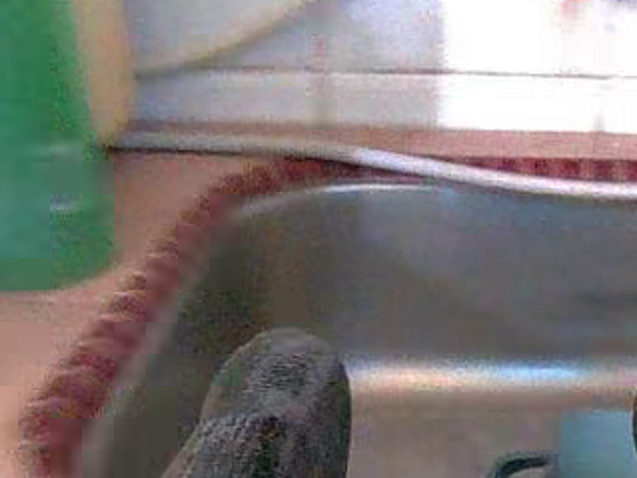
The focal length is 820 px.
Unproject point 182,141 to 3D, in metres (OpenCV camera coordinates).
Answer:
(-0.077, -0.057, 0.500)

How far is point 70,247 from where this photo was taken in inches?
13.19

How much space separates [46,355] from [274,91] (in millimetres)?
308

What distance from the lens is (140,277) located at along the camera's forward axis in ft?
1.139

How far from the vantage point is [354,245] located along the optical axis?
48.8 cm

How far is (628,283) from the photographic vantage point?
482 millimetres

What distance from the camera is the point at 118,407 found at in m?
0.274

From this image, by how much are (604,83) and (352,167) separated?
7.14 inches

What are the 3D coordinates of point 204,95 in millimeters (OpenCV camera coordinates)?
(-72, -94, 559)

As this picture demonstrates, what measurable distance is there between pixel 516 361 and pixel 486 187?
0.121m

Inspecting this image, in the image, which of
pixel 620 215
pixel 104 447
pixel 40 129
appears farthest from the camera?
pixel 620 215

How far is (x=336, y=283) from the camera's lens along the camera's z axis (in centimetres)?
49.0

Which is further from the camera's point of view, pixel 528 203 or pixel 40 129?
pixel 528 203

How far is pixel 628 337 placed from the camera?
496 millimetres

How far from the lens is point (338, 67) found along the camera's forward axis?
54.3cm

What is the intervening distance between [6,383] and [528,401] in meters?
0.332

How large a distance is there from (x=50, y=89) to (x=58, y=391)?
4.51 inches

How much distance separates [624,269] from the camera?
47.8 cm

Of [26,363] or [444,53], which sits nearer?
[26,363]

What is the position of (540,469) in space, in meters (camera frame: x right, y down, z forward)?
(0.097, 0.100, 0.335)

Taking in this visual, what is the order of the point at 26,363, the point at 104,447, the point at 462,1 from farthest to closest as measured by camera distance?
the point at 462,1, the point at 26,363, the point at 104,447

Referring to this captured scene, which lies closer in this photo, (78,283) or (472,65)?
(78,283)
